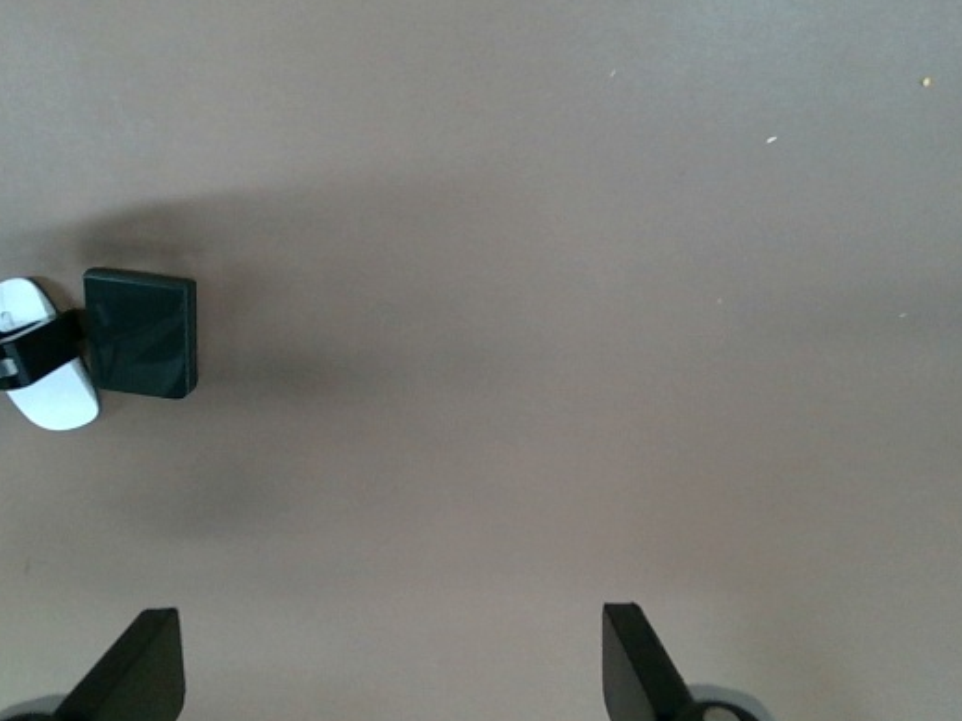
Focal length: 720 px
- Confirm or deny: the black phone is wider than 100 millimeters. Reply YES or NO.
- NO
